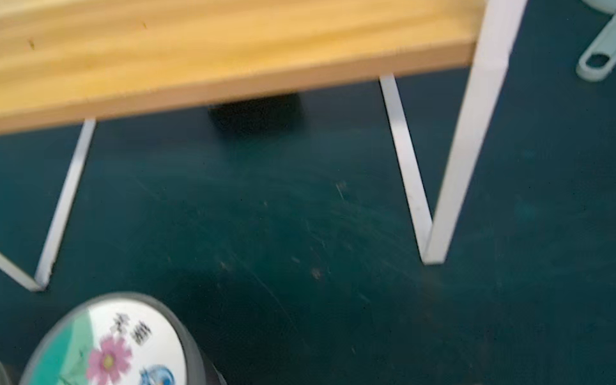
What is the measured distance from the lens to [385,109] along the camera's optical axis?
15.56 inches

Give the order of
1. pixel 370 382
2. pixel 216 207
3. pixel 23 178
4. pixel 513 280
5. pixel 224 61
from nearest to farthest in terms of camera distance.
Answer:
pixel 224 61
pixel 370 382
pixel 513 280
pixel 216 207
pixel 23 178

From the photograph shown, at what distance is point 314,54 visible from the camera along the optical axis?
0.597 feet

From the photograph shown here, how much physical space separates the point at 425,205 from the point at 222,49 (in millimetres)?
196

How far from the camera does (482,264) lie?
0.306 m

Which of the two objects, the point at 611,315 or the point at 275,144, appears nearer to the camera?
the point at 611,315

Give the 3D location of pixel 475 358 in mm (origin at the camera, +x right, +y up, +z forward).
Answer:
(93, -90, 271)

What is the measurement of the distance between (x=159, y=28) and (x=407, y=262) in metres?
0.211

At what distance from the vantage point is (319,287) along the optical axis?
300 millimetres

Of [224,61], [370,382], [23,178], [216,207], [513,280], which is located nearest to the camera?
[224,61]

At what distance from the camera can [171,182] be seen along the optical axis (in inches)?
14.26

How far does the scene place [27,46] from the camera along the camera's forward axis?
20.8 cm

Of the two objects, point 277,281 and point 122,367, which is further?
point 277,281

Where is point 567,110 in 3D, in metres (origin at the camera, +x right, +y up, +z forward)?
(0.194, 0.058, 0.377)

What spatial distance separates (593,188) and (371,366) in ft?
0.638

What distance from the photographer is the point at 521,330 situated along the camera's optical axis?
11.01 inches

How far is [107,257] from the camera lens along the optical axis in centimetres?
32.1

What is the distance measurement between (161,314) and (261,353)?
9.2cm

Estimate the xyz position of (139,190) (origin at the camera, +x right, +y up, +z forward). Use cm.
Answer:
(-15.0, 0.2, 35.9)

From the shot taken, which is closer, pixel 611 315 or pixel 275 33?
pixel 275 33

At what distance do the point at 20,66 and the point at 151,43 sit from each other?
2.88 inches

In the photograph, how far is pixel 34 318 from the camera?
0.956 feet
